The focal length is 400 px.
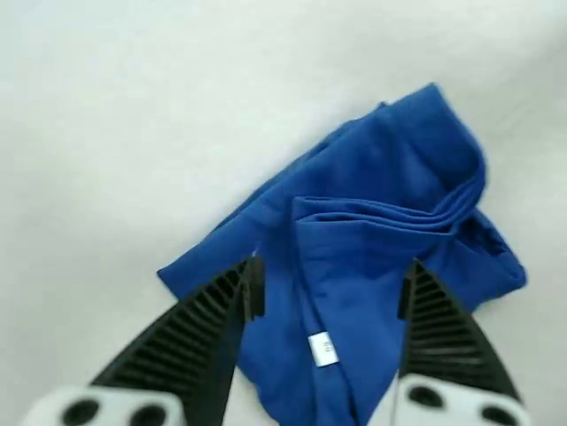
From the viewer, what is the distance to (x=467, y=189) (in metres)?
0.208

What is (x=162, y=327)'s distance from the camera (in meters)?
0.096

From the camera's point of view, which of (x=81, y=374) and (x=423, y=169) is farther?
(x=81, y=374)

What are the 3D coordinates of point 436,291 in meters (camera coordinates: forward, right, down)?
(0.108, 0.041, 0.021)

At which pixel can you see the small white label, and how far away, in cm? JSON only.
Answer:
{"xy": [323, 349], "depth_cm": 22.3}

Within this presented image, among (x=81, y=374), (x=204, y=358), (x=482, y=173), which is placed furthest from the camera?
(x=81, y=374)

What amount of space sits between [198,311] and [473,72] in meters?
0.192

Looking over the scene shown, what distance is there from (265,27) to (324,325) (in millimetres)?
169

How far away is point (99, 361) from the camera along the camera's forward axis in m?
0.256

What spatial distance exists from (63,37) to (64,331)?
18.1cm

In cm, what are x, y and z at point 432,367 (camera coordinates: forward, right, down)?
(8.3, 3.1, 3.2)

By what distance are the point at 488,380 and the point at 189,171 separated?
7.62 inches

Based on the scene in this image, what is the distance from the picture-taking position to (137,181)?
0.241 meters

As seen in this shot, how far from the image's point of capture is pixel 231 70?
22.8 centimetres

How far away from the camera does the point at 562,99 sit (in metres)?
0.209

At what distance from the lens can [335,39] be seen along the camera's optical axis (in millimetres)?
219

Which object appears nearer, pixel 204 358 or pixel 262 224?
pixel 204 358

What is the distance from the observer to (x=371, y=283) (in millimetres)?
224
